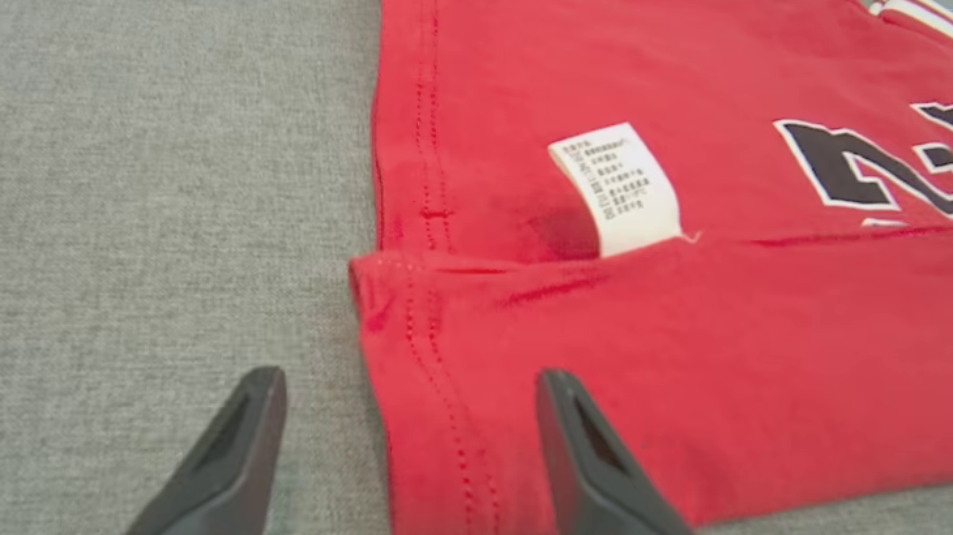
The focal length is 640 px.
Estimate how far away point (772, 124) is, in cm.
22.5
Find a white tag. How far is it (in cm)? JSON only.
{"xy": [603, 158], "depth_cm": 15.3}
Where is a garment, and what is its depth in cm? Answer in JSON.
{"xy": [893, 328], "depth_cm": 16.9}
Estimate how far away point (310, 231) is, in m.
0.160
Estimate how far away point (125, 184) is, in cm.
16.1
